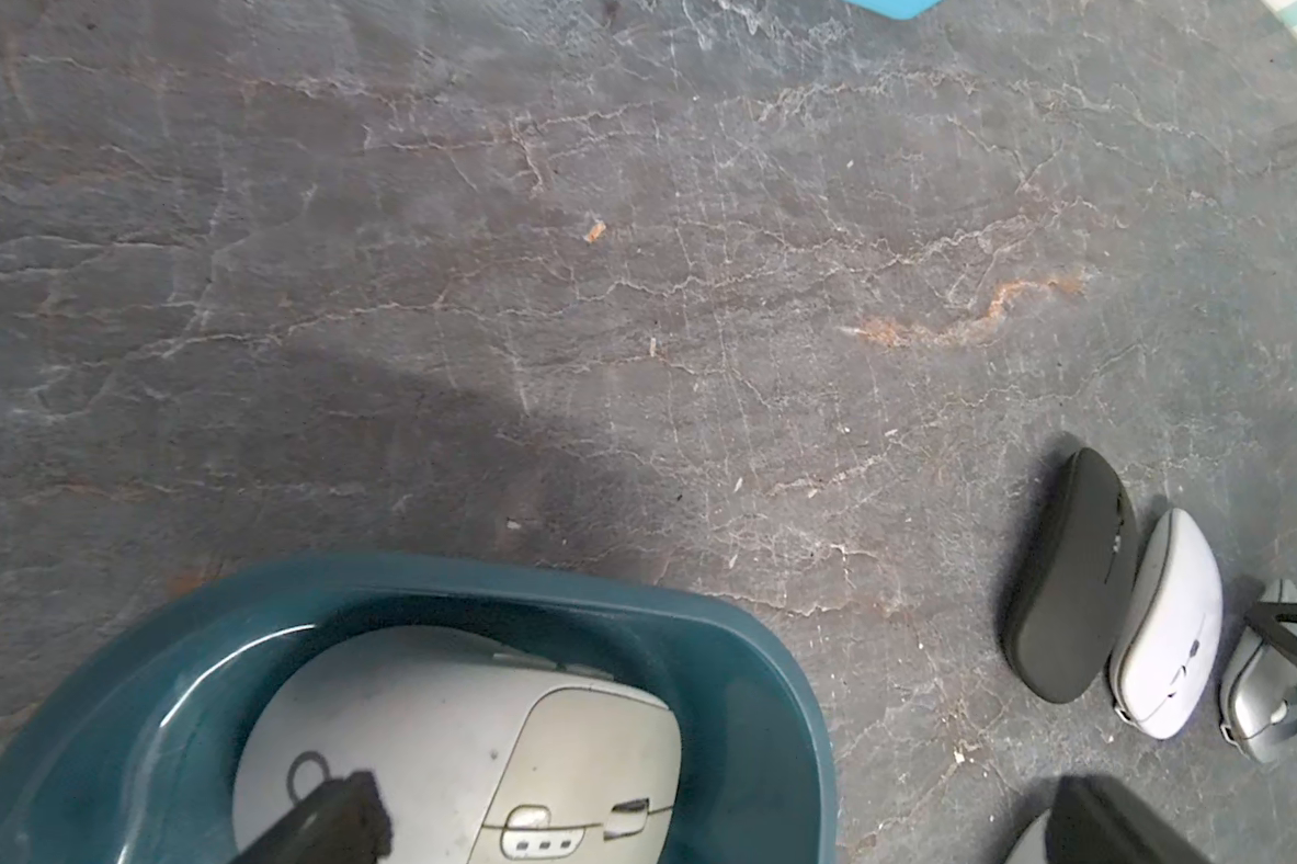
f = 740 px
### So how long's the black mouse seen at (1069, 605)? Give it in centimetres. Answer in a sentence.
In the real world, the longest dimension of the black mouse seen at (1069, 605) is about 10.4 cm.

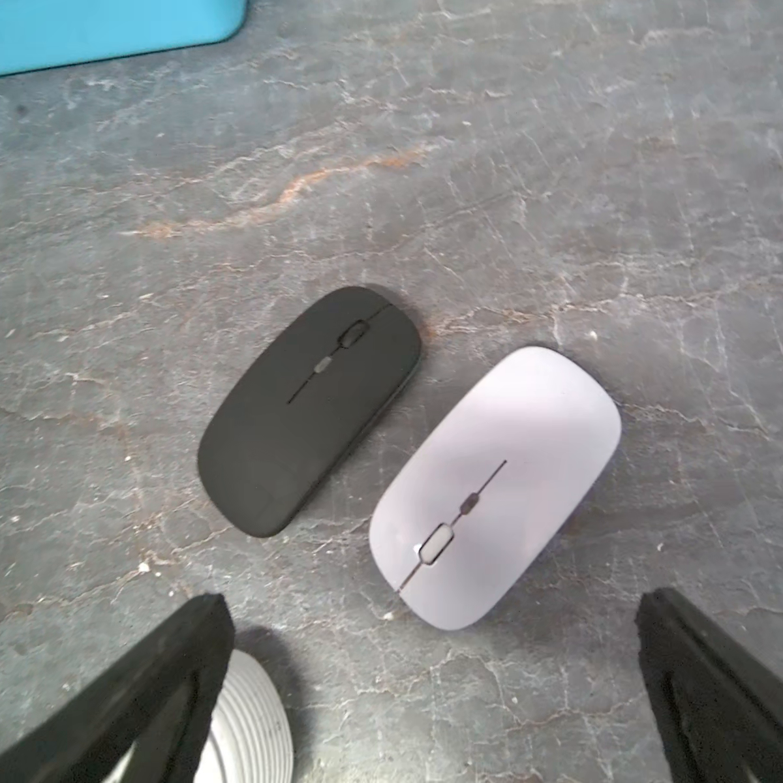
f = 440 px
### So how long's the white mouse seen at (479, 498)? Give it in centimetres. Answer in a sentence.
In the real world, the longest dimension of the white mouse seen at (479, 498) is about 11.0 cm.

